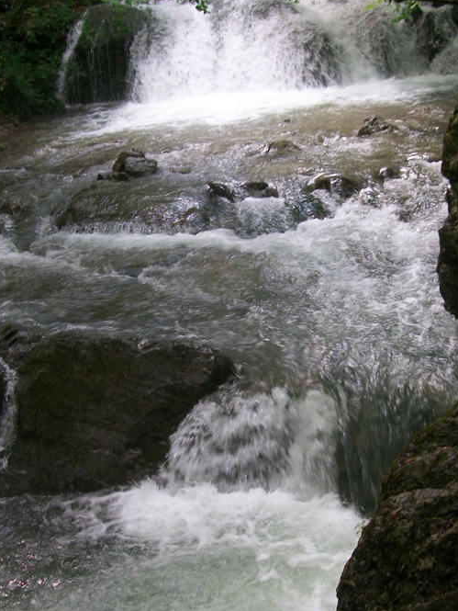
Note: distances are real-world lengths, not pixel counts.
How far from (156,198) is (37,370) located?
14.4 ft

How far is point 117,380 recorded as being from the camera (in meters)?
4.94

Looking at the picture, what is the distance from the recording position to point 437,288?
6228 millimetres

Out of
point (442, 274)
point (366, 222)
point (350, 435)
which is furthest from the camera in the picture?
point (366, 222)

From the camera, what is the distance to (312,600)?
343cm

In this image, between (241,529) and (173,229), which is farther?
(173,229)

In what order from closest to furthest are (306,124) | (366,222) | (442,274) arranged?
1. (442,274)
2. (366,222)
3. (306,124)

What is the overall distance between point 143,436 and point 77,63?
1450cm

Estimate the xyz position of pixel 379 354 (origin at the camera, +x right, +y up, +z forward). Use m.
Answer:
(1.40, -0.46, 5.37)

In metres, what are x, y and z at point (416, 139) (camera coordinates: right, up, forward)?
(3.06, 2.71, 9.77)

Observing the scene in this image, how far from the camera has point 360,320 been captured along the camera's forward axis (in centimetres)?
591

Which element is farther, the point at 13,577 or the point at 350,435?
the point at 350,435

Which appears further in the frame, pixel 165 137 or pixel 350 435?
pixel 165 137

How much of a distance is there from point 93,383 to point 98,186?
17.2 feet

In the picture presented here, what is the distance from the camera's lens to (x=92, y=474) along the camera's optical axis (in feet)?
15.0

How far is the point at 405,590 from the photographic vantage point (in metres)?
2.13

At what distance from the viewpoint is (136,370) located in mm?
4989

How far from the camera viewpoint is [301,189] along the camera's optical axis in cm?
857

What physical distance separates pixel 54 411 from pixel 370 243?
4402 millimetres

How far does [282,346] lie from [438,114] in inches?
295

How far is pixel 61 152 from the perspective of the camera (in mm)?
11766

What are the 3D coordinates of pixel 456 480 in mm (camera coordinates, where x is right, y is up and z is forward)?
(918, -710, 2313)

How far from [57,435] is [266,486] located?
1826 millimetres
